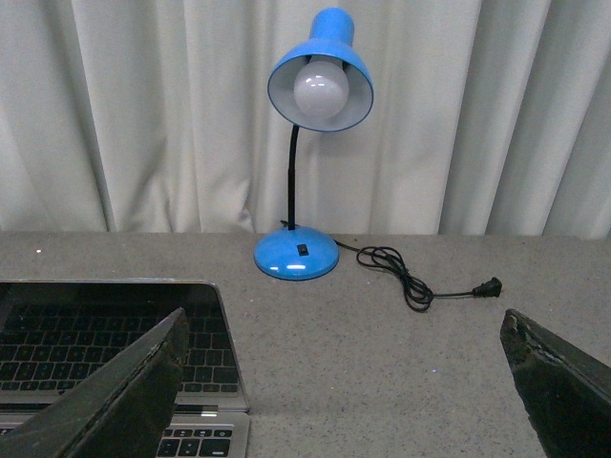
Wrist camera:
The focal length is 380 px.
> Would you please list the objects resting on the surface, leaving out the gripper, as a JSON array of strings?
["blue desk lamp", "black cable with a plug", "silver and black device with a keyboard"]
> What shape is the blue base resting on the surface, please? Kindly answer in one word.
Round
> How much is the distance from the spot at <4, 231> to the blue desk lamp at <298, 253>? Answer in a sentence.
They're about 0.557m apart.
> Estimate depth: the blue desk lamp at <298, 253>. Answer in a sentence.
The camera is 0.587m from the blue desk lamp at <298, 253>.
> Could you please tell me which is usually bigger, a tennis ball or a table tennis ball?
A tennis ball
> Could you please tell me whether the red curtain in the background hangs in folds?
The curtain hangs in folds, but it is white rather than red.
